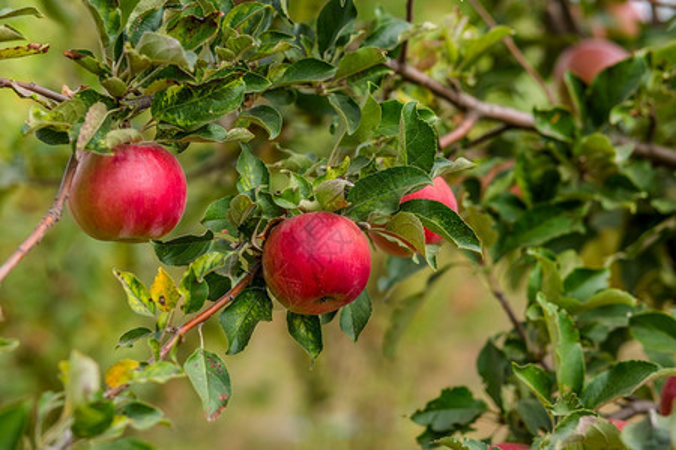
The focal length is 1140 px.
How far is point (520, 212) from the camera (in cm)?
109.9
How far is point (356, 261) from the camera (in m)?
0.75
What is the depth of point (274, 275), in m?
0.75
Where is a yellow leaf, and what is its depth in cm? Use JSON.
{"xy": [164, 291], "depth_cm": 74.4}
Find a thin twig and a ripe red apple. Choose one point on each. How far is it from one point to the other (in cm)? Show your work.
Thin twig: pixel (194, 323), depth ≈ 72.6 cm
Ripe red apple: pixel (128, 192), depth ≈ 75.5 cm
Offset across the image ≈ 9.6 cm
Depth offset = 75.5 - 72.6 = 2.9 cm
Distance = √(offset across the image² + depth offset²) = √(9.6² + 2.9²) = 10.0 cm
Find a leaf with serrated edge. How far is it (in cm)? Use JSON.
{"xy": [209, 381], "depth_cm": 72.9}
